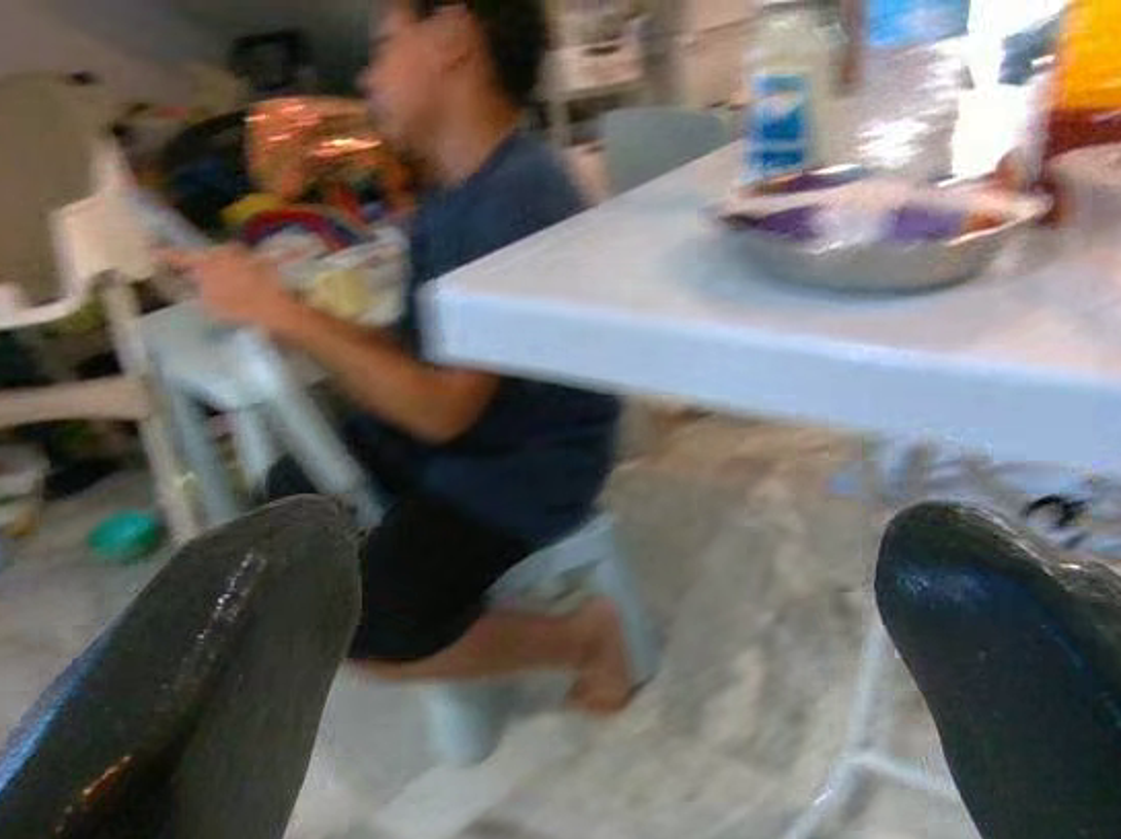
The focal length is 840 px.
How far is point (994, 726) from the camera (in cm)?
8.0
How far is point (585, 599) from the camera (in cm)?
112.1
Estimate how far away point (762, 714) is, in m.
1.160
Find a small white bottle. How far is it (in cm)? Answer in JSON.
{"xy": [797, 52], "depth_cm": 52.9}
